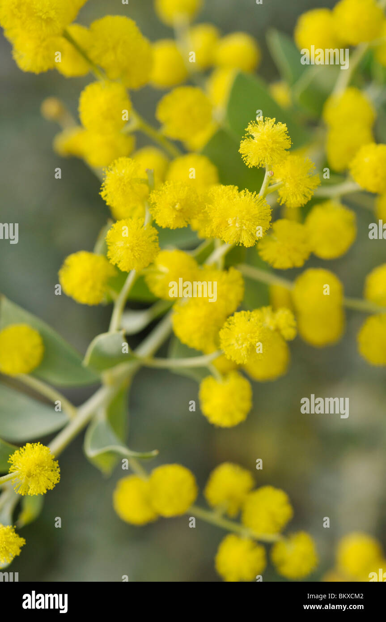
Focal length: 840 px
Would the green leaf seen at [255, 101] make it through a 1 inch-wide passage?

yes

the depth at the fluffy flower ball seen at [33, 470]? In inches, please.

5.7

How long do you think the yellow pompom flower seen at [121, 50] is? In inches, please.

0.6

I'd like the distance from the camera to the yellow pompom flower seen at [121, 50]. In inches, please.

6.4

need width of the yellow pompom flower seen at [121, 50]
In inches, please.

0.4

